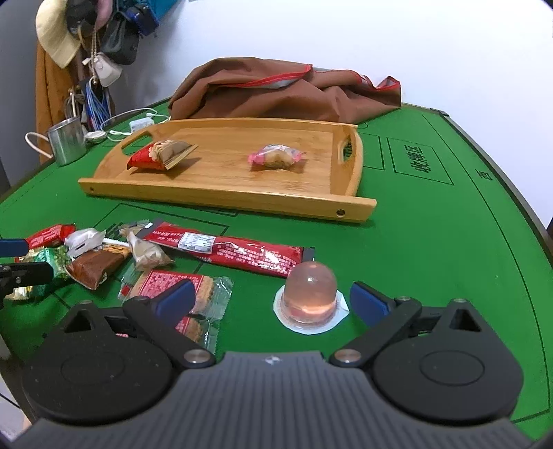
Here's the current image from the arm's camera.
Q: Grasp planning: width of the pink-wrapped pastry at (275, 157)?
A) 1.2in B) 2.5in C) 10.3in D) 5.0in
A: A)
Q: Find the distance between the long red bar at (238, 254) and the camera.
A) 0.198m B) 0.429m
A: A)
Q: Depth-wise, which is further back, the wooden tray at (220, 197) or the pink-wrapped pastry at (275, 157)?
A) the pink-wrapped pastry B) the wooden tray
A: A)
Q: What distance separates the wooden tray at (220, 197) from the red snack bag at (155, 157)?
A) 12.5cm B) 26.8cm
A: A)
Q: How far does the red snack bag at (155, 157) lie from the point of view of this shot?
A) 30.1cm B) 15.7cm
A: A)
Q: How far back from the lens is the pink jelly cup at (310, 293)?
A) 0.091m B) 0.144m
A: B)
